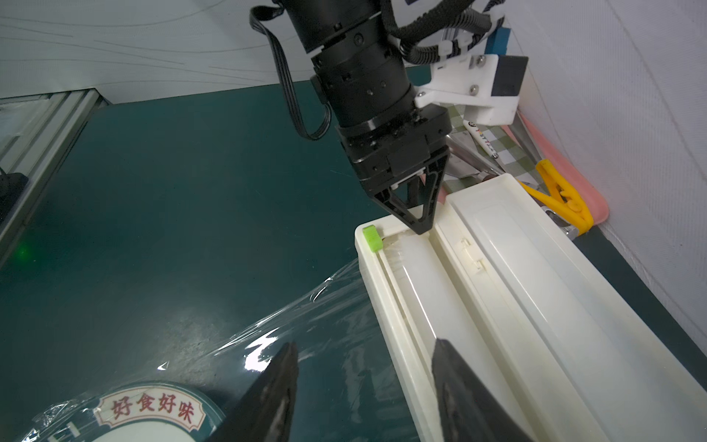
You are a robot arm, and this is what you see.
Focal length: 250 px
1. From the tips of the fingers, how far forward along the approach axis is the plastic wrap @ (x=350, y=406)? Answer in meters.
0.069 m
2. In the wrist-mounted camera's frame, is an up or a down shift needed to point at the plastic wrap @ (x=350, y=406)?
down
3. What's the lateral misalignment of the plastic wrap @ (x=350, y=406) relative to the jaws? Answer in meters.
left 0.009 m
